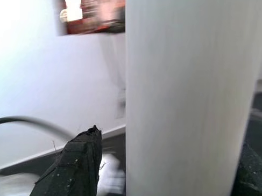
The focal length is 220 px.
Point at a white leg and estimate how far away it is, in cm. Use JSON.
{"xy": [190, 114], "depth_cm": 5.4}
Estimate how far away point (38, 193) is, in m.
0.06
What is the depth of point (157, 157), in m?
0.06
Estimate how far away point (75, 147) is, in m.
0.08
